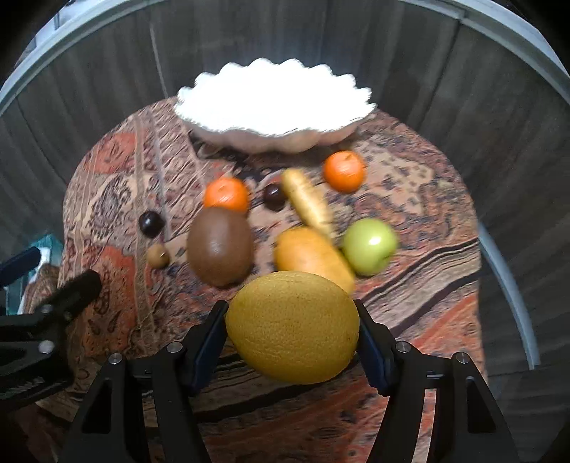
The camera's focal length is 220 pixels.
**Question:** Range to the point at (273, 362) in metres?
**Answer:** 0.077 metres.

**Question:** Give me the range from the camera to the point at (430, 266). (in metres)
**Answer:** 0.196 metres.

**Question:** Which is farther out, the point at (185, 316) or the point at (392, 279)?
**Answer:** The point at (392, 279).

**Question:** I need the actual distance from the point at (273, 362) to the point at (266, 230), not the on-screen one. (in metres)
**Answer:** 0.149 metres.

**Question:** Estimate depth: the point at (266, 230). (in metres)
**Answer:** 0.213 metres.

**Question:** From the camera, how far is the point at (135, 312) in metres?
**Answer:** 0.162 metres.

**Question:** how far is the point at (392, 279) from the point at (185, 316) in real life
(in metres)
**Answer:** 0.189 metres.

